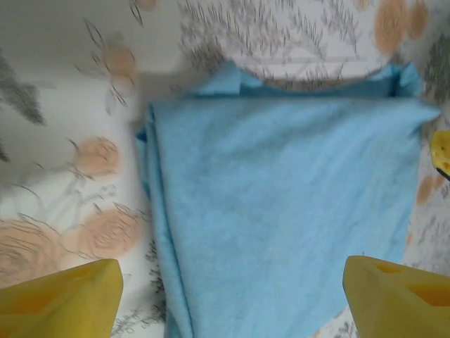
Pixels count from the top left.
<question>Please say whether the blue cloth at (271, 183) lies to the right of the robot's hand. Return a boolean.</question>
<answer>True</answer>
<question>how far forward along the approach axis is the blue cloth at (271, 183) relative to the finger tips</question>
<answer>The blue cloth at (271, 183): 7.0 centimeters.</answer>
